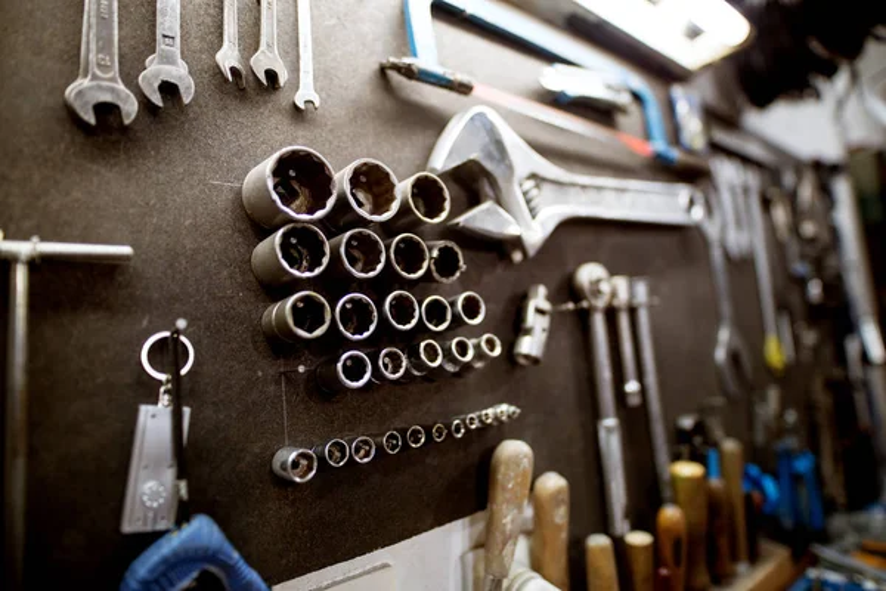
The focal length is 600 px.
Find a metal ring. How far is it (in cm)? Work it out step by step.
Position in the image: (148, 349)
Edge pixels: (142, 358), (192, 352)
Size in the image = √((192 - 142)² + (358 - 352)²) = 50 px
Actual size ≈ 2.9 cm
Distance = focal length · actual size / size in the image = 600 · 2.9 / 50 = 34.8 cm
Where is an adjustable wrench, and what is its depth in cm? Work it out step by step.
Position in the image: (544, 186)
Edge pixels: (428, 160), (697, 222)
Size in the image = √((697 - 428)² + (222 - 160)²) = 276 px
Actual size ≈ 22.9 cm
Distance = focal length · actual size / size in the image = 600 · 22.9 / 276 = 49.8 cm
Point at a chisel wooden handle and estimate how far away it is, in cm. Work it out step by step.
Position in the image: (505, 506)
Edge pixels: (495, 582), (514, 439)
Size in the image = √((514 - 495)² + (582 - 439)²) = 144 px
Actual size ≈ 10.4 cm
Distance = focal length · actual size / size in the image = 600 · 10.4 / 144 = 43.3 cm
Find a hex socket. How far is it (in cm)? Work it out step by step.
Position in the image: (290, 188)
Edge pixels: (244, 204), (334, 173)
Size in the image = √((334 - 244)² + (204 - 173)²) = 95 px
Actual size ≈ 6.2 cm
Distance = focal length · actual size / size in the image = 600 · 6.2 / 95 = 39.2 cm
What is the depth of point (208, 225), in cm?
37.4
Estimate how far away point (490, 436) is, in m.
0.474
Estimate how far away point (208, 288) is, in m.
0.369
